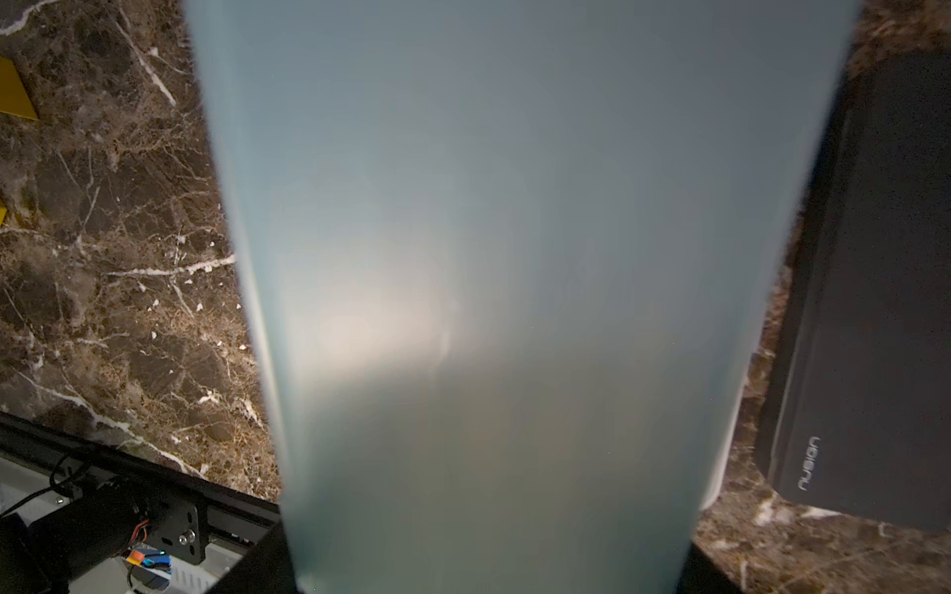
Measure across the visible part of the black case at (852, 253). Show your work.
Physical size ≈ 19.2 cm
Endpoints: (852, 87), (852, 514)
Size in the image = 514 - 87 = 427 px
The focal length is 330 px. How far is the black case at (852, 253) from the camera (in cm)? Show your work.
Distance = focal length · physical size / size in the image = 330 · 19.2 / 427 = 14.8 cm
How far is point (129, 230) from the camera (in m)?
0.310
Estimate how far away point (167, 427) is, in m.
0.334
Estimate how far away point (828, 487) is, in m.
0.168
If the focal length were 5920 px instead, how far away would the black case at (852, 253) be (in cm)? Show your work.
Distance = focal length · physical size / size in the image = 5920 · 19.2 / 427 = 266.2 cm
